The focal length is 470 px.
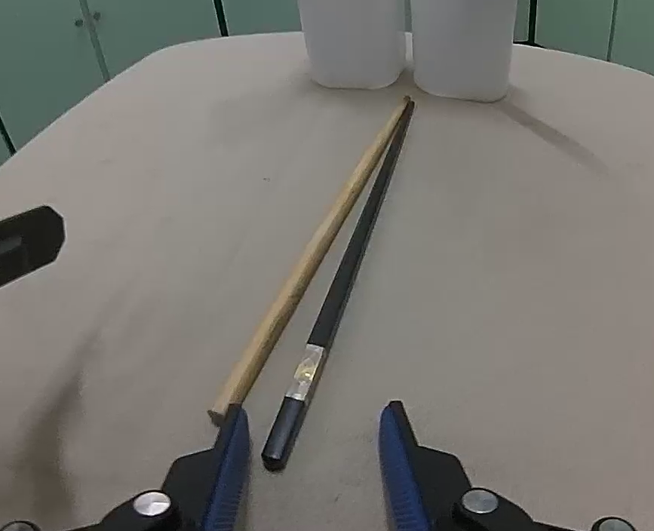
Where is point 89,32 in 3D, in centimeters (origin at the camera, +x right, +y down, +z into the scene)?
(-77.3, -78.5, 124.8)

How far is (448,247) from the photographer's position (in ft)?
0.583

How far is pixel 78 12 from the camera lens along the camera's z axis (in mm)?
1189

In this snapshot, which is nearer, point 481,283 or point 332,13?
point 481,283

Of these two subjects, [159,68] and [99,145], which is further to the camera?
[159,68]

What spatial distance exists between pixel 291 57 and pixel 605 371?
34.7cm

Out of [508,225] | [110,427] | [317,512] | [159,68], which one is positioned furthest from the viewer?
[159,68]

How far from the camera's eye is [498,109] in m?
0.267

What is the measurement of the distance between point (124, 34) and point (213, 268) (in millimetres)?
1498

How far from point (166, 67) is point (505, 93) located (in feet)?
1.041

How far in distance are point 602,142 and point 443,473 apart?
0.765 feet

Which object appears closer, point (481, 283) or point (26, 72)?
point (481, 283)

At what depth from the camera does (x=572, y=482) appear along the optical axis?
10.3 cm

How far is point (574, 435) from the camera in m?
0.114

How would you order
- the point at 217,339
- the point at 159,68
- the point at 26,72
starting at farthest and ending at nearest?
the point at 26,72
the point at 159,68
the point at 217,339

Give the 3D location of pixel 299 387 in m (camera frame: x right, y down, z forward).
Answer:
(-0.008, 0.036, 0.133)

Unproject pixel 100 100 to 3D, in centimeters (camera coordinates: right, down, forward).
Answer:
(-20.7, -15.6, 37.3)

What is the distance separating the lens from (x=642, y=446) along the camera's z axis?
0.349ft

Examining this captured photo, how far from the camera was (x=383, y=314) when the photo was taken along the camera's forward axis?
0.156 meters

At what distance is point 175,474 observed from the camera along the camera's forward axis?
0.087 meters

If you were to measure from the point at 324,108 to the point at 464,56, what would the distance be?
96 mm

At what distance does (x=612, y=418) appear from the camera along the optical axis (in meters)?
0.115

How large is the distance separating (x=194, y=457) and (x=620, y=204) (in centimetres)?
20.9
